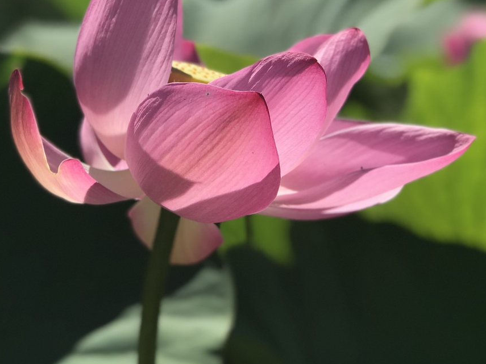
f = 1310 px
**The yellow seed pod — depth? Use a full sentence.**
By my estimate, the yellow seed pod is 63.0cm from the camera.

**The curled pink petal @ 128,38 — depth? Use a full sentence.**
By my estimate, the curled pink petal @ 128,38 is 58.2cm from the camera.

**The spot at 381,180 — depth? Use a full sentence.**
By my estimate, the spot at 381,180 is 57.3cm from the camera.

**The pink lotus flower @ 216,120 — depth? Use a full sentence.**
By my estimate, the pink lotus flower @ 216,120 is 55.0cm from the camera.

